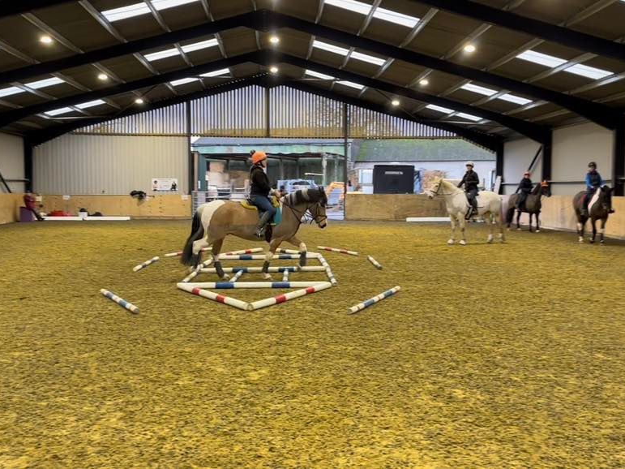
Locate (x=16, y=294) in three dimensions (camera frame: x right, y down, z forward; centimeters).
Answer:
(-363, 73, 543)

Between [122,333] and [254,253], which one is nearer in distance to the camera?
[122,333]

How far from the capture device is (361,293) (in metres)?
5.77

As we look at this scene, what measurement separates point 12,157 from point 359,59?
1595 centimetres

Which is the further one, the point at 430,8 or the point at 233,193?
the point at 233,193

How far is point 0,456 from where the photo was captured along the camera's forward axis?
2.04 metres

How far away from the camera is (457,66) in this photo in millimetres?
14332

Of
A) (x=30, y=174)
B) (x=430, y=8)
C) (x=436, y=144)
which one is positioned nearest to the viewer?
(x=430, y=8)

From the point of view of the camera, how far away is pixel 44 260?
8.30 metres

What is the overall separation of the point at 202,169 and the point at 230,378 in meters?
23.4

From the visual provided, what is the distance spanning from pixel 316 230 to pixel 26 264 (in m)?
9.68

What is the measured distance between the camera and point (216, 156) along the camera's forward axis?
2791 cm

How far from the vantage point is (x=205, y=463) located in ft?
6.70

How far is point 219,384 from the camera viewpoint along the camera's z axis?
2935 mm

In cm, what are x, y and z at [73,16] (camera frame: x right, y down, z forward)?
(-575, -524, 1075)

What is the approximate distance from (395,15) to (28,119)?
15.9m

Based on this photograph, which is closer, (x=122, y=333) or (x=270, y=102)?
(x=122, y=333)

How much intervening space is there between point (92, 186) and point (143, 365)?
70.1 ft

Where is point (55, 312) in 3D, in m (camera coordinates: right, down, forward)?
(-2.66, 0.81, 4.61)

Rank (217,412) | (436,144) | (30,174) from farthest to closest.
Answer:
(436,144) > (30,174) > (217,412)

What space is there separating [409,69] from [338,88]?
609 cm

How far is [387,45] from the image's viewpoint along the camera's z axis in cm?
1404

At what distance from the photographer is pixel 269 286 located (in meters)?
5.44
